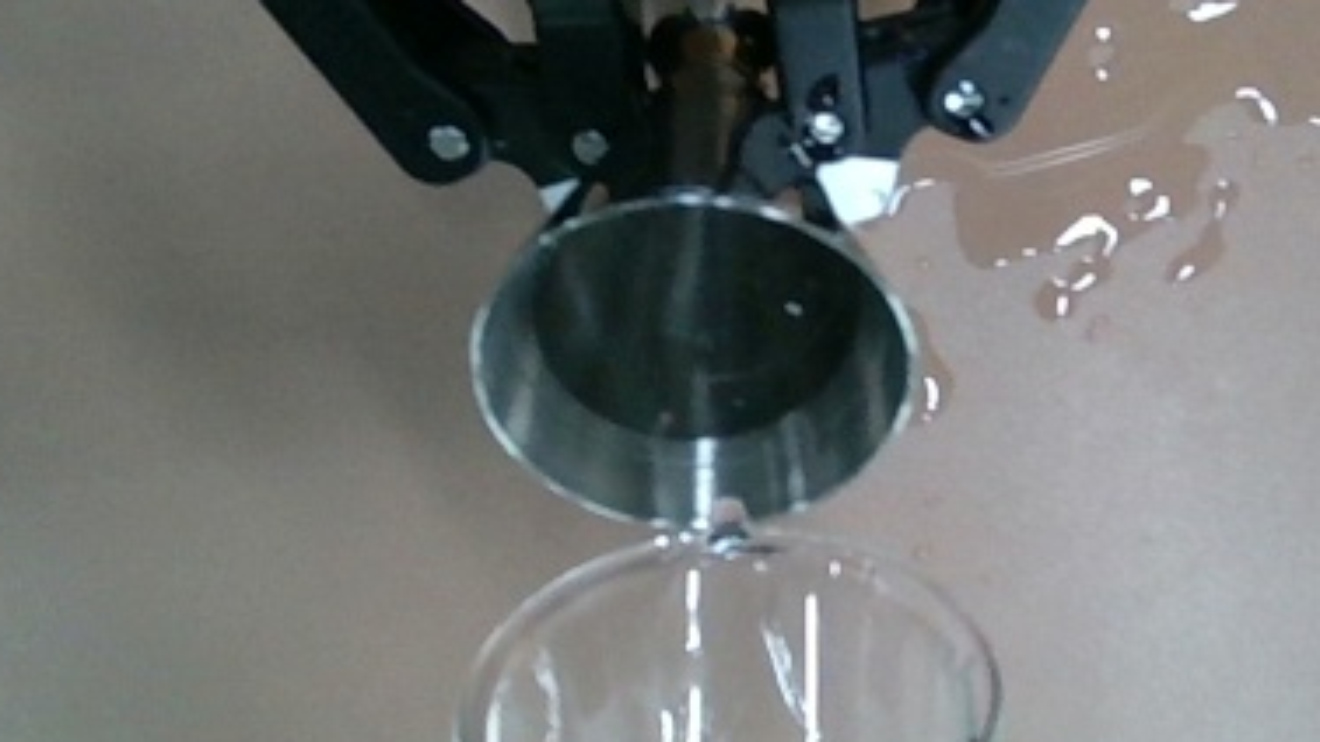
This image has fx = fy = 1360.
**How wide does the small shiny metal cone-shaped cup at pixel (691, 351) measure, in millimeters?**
47 mm.

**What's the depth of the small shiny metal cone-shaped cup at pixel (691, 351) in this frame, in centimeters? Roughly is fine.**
15 cm.

